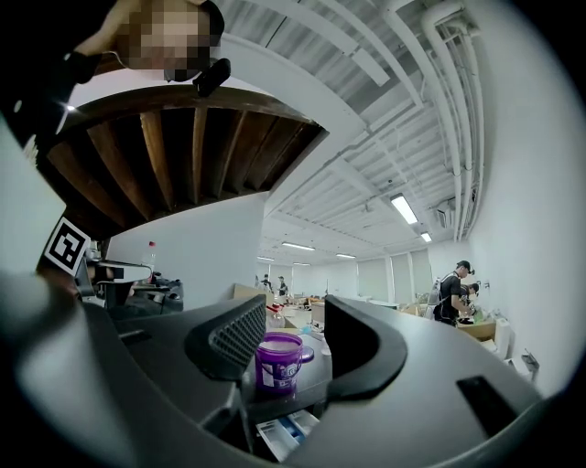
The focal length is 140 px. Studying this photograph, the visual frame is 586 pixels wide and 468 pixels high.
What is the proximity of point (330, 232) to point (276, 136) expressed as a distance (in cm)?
292.1

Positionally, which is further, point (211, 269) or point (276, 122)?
point (211, 269)

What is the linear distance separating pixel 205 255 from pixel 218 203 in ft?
2.129

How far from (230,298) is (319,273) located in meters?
4.504

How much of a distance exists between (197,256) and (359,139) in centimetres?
199.4

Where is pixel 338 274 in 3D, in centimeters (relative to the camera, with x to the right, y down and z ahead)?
(176.0, 176.9, 517.2)

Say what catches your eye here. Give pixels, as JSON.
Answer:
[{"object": "tub", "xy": [277, 359]}, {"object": "drawer", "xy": [285, 431]}]

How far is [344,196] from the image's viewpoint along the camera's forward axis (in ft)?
7.456

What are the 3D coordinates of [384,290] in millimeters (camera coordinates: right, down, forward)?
(3272, 2189, 4256)

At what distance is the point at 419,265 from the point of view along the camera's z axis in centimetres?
374.0

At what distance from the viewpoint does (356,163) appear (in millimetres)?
1571

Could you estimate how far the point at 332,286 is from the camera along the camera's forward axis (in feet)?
16.909

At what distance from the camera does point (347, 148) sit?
113.1cm

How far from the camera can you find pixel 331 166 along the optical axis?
4.610ft

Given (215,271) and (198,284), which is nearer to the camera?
(198,284)

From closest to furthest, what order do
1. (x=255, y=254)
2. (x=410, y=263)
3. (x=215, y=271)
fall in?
(x=215, y=271) → (x=255, y=254) → (x=410, y=263)

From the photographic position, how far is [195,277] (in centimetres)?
125.5

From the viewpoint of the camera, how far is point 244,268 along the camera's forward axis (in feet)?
5.380
